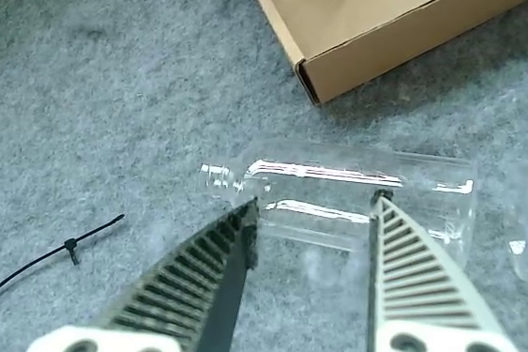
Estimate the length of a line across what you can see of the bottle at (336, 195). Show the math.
Real size ≈ 12.7 cm
Endpoints: (201, 177), (474, 214)
Size in pixels = √((474 − 201)² + (214 − 177)²) = 275 px
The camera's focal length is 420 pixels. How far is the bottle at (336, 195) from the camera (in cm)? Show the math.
Distance = focal length × real size ÷ size in pixels = 420 × 12.7 ÷ 275 = 19.4 cm
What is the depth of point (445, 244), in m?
0.173
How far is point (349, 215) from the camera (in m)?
0.189
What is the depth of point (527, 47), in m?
0.188
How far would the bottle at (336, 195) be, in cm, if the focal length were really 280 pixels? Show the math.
Distance = focal length × real size ÷ size in pixels = 280 × 12.7 ÷ 275 = 12.9 cm
